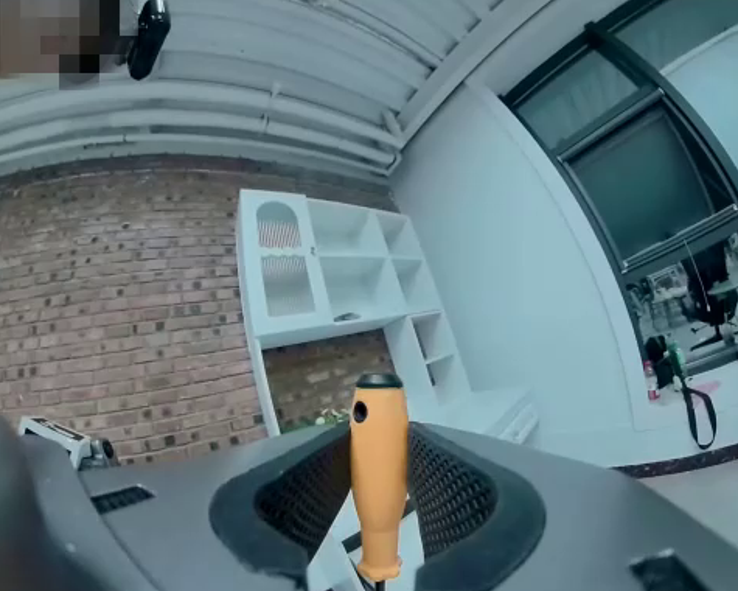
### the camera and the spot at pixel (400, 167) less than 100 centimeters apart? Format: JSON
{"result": false}

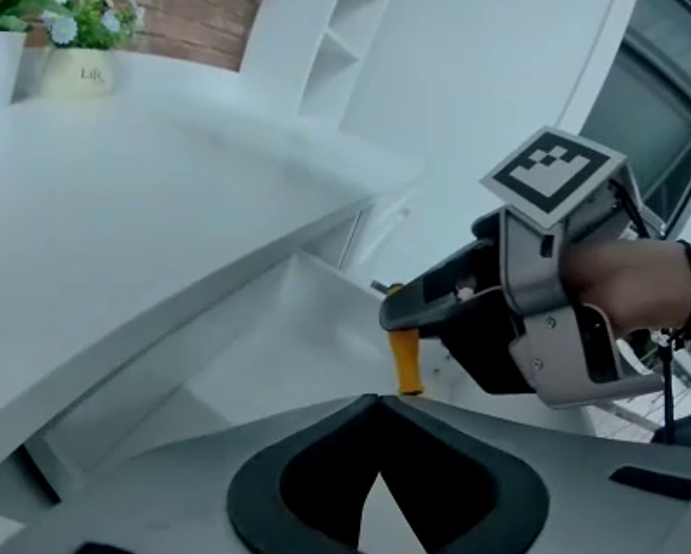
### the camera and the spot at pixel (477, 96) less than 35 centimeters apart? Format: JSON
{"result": false}

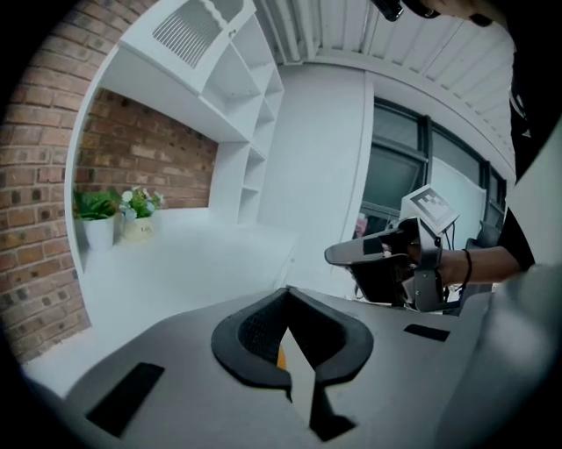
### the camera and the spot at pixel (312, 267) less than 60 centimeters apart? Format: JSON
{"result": false}

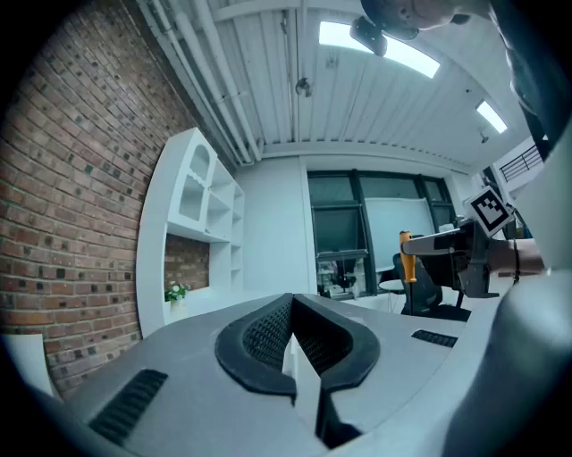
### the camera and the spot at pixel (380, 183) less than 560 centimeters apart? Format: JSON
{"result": true}

